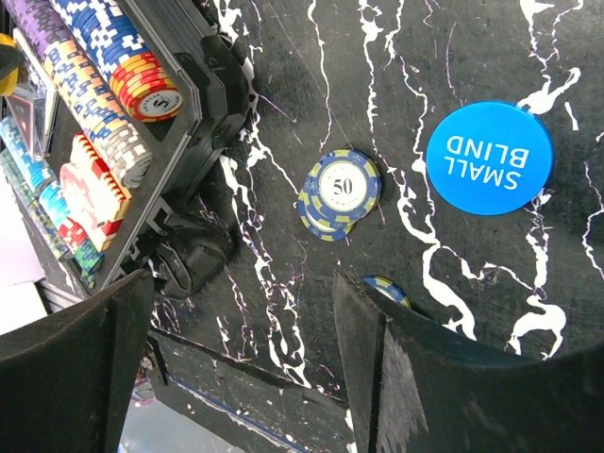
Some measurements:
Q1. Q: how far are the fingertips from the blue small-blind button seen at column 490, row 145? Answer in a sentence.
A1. Right now, the blue small-blind button seen at column 490, row 145 is 120 millimetres from the gripper tips.

